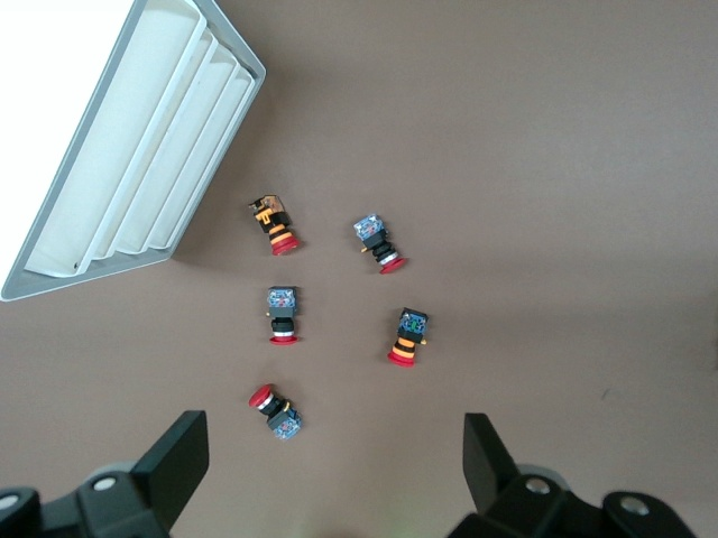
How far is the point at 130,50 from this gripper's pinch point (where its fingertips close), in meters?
0.315

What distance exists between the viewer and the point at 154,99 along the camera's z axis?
37.1 centimetres

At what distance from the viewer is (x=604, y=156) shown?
57.6 centimetres

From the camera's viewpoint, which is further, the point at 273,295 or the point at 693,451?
the point at 693,451

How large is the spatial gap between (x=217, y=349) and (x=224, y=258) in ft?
0.434

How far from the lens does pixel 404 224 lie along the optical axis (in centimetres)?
59.2

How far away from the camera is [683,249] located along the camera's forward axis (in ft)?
1.946

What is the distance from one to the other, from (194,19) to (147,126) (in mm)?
98

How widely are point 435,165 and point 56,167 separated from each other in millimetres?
423

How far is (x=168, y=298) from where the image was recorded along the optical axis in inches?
24.10

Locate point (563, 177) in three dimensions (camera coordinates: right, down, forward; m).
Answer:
(0.270, -0.129, 0.580)

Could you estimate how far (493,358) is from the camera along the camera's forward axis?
619 mm

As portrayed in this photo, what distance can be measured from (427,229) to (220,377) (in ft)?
1.196

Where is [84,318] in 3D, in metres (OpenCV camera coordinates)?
(-0.398, 0.065, 0.618)

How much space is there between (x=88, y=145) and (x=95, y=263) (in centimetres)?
14.3

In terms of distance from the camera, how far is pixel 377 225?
568mm

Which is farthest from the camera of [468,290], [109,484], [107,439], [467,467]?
[107,439]

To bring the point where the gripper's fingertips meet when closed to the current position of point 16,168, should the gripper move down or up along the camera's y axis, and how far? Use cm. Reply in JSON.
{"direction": "up", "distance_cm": 13.7}

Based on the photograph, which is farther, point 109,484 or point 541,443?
point 541,443

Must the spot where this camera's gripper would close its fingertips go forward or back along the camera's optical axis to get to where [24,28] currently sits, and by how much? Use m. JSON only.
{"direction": "forward", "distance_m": 0.129}

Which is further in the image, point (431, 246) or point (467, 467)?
point (431, 246)

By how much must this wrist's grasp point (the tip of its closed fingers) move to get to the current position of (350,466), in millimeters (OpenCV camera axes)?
(-8, 227, 484)

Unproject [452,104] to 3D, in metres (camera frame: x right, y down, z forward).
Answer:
(0.118, -0.222, 0.568)

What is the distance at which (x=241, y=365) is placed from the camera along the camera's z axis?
0.626 m

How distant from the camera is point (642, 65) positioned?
558 millimetres

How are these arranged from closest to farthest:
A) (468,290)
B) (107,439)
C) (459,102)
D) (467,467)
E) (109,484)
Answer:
(109,484)
(467,467)
(459,102)
(468,290)
(107,439)

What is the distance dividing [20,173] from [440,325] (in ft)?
1.605
